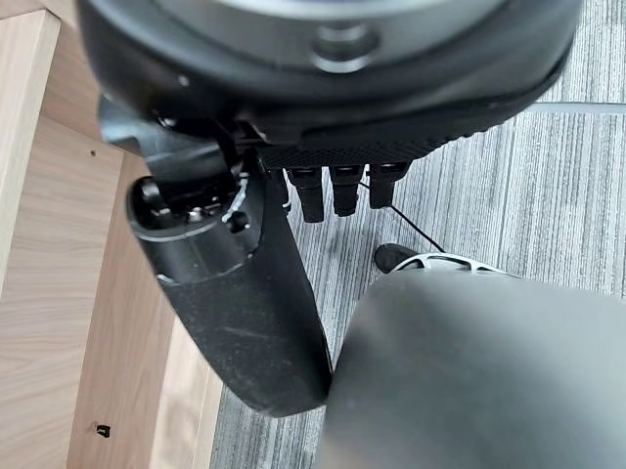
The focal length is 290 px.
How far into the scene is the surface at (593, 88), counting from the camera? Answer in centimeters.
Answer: 53.8
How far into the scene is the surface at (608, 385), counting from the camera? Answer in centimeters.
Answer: 7.7
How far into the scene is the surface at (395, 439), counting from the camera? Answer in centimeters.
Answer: 7.4
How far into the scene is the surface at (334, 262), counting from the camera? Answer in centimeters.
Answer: 62.2
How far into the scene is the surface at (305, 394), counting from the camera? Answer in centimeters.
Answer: 9.5
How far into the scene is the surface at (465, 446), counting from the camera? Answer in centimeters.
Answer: 6.8
